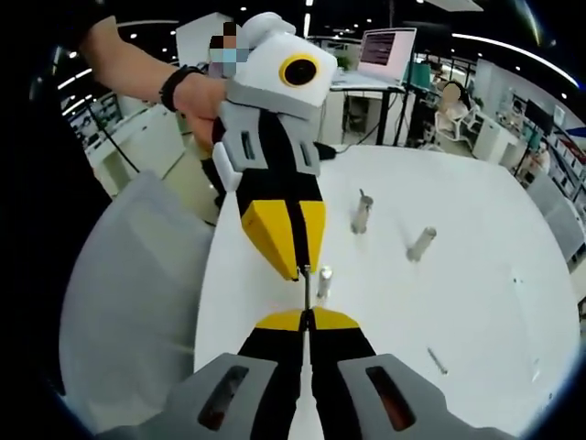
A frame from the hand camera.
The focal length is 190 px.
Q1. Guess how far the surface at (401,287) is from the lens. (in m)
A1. 0.239 m

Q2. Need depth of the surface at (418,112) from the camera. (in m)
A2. 1.636 m

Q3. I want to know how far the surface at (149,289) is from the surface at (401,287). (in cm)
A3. 34.3 cm

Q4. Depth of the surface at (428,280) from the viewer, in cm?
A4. 24.1 cm

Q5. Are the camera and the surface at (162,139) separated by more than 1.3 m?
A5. yes

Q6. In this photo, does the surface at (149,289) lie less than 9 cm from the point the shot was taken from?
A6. no

